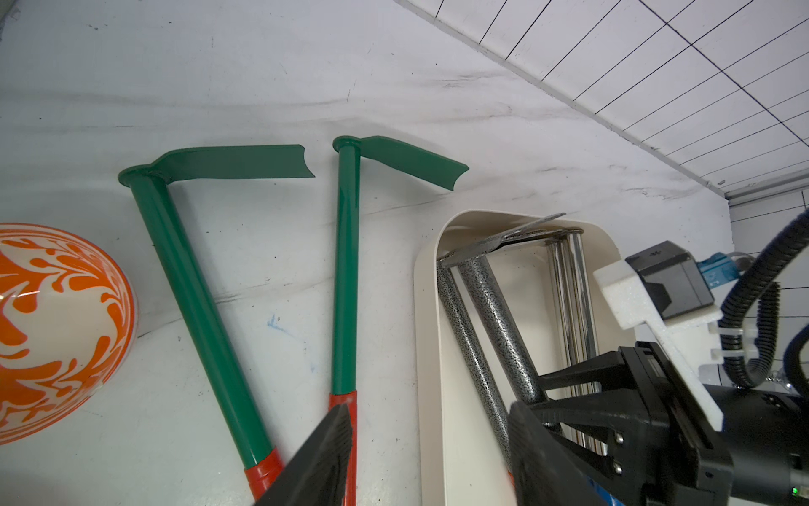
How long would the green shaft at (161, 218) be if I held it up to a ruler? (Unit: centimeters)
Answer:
22.4
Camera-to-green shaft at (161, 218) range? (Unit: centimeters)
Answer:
21.5
